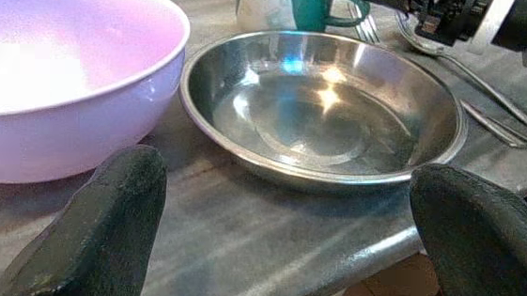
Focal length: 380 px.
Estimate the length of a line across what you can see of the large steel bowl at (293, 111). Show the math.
Physical span: about 14.5 cm
Opposite edges: (188, 111), (462, 111)
Span in the image = 462 - 188 = 274 px
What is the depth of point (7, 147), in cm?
13.0
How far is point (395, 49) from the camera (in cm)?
33.2
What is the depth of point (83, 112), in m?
0.13
